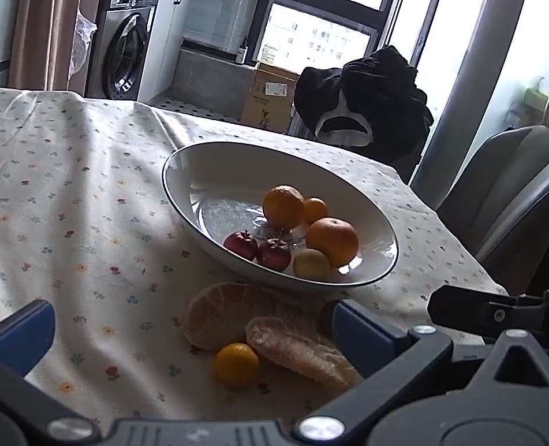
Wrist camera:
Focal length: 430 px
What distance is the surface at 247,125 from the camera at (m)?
About 2.54 meters.

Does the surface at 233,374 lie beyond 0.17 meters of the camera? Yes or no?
Yes

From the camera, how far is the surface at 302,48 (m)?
Close to 2.76 meters.

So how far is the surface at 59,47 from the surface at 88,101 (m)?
About 0.87 meters.

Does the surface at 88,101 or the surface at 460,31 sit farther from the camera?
The farther one is the surface at 460,31.

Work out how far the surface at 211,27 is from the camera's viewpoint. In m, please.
The surface at 211,27 sits about 2.70 meters away.

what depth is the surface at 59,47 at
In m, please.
Somewhere near 1.12 meters.

